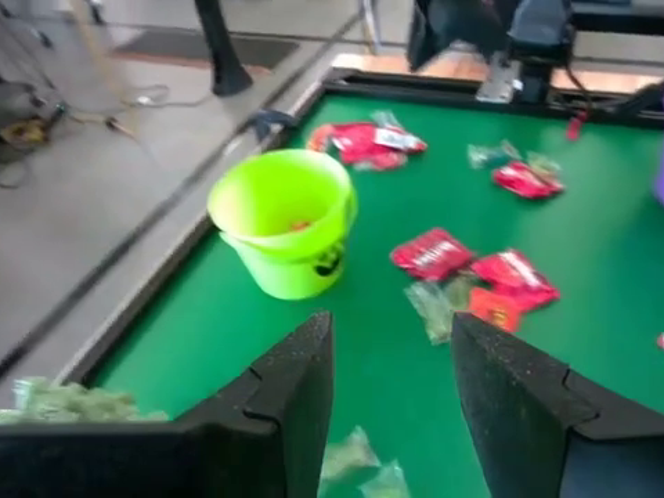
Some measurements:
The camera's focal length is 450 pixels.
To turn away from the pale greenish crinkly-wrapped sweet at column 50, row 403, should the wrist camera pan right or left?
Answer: right
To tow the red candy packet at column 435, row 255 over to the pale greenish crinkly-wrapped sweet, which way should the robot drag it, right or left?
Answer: left
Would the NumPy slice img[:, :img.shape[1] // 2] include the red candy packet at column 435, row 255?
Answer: no
